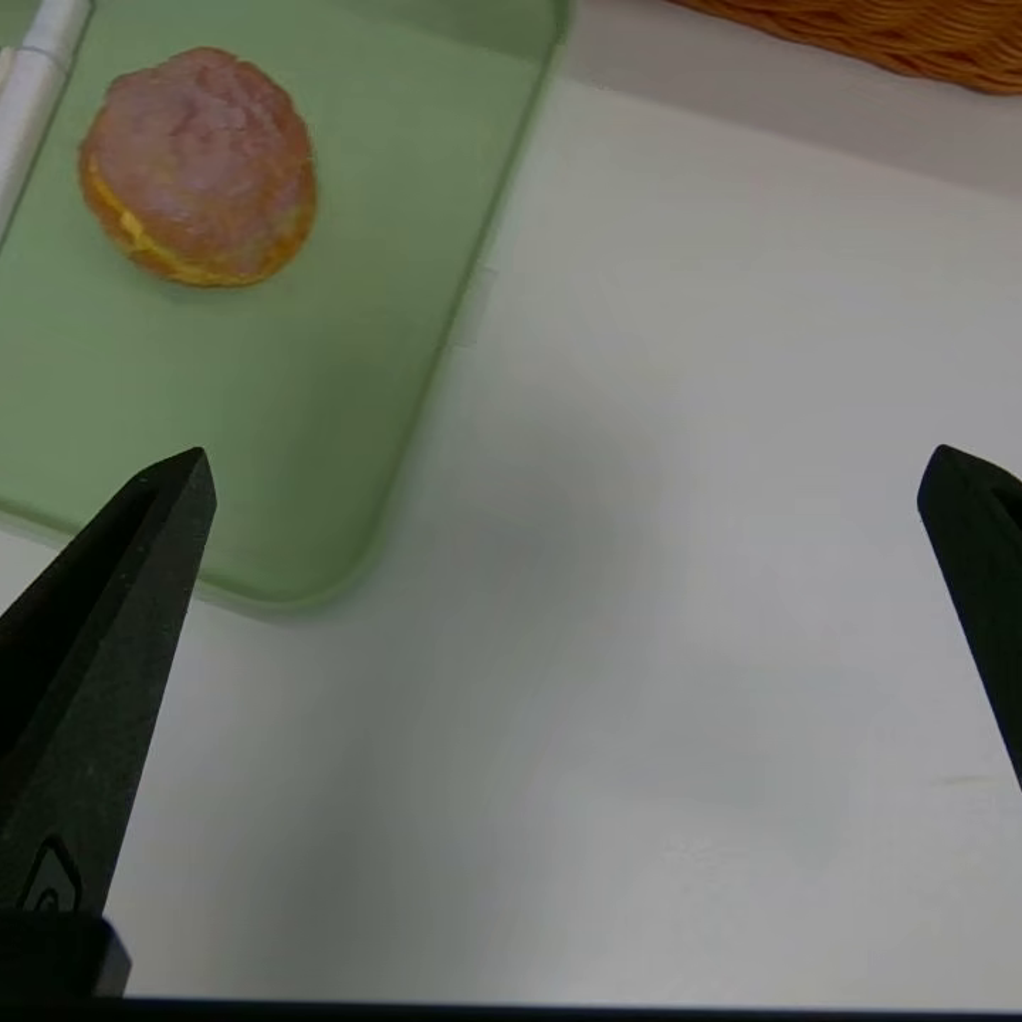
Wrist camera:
the bun seen at (202, 168) width (real) - 7 cm.
